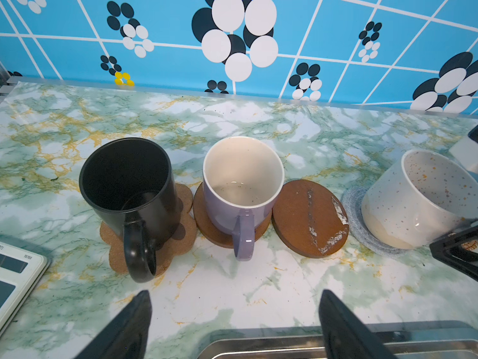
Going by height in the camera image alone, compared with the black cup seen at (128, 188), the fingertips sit lower.
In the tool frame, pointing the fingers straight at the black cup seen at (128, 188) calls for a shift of 13 centimetres left and 4 centimetres down.
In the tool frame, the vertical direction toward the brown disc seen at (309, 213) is down.
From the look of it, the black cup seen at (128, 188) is 26 centimetres from the camera.
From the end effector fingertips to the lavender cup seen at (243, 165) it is 19 centimetres.
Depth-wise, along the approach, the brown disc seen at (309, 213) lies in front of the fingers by 19 centimetres.
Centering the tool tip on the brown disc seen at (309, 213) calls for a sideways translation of 11 centimetres right.
